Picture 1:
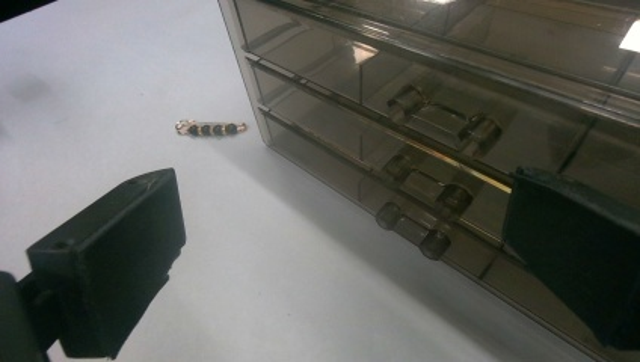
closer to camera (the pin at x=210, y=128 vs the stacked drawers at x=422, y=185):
The stacked drawers
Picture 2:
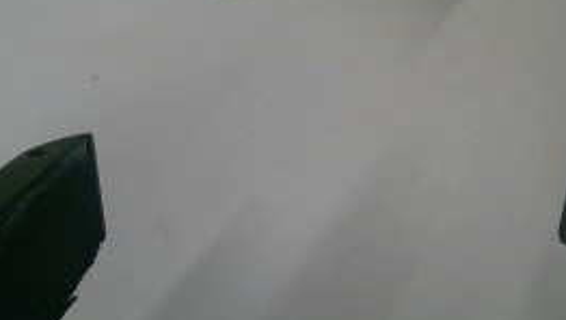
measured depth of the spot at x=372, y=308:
13 centimetres
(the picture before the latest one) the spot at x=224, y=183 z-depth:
21 centimetres
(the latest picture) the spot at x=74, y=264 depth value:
8 centimetres
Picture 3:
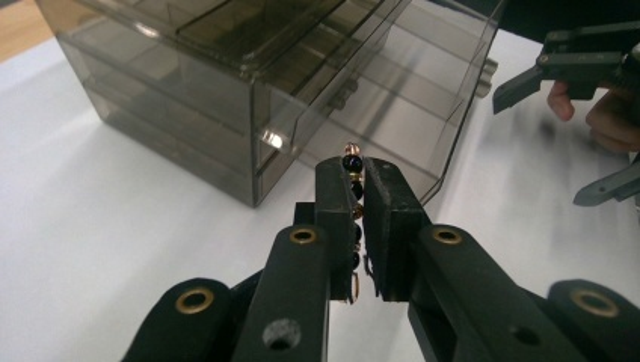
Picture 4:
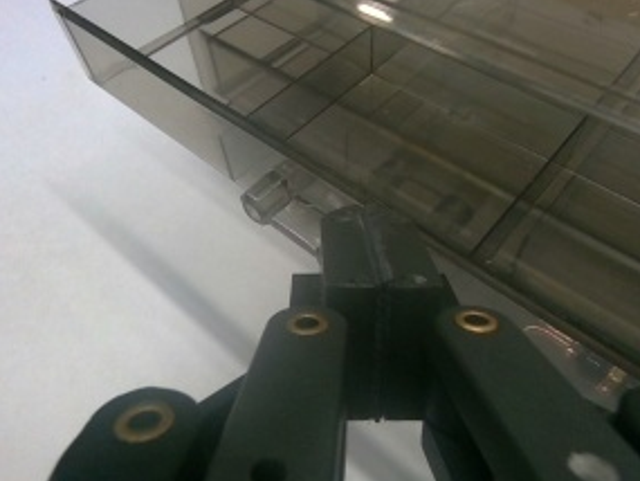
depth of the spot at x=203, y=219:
23 centimetres
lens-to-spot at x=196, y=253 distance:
22 centimetres
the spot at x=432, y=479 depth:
16 centimetres
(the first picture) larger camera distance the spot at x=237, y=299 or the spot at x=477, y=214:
The spot at x=237, y=299
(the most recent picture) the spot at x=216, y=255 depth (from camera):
22 centimetres
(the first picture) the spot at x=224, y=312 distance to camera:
16 centimetres
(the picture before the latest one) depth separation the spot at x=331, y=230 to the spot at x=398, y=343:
10 centimetres
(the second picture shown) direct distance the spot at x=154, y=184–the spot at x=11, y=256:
8 centimetres
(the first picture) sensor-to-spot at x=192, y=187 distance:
21 centimetres
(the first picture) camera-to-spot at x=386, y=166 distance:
14 centimetres
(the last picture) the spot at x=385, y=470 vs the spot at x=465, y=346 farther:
The spot at x=385, y=470
